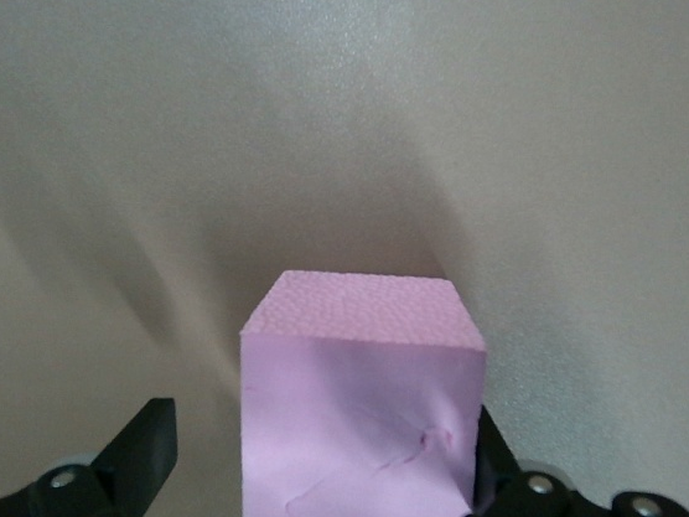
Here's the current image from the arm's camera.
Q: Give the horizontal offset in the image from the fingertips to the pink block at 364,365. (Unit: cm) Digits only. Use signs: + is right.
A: +1.4
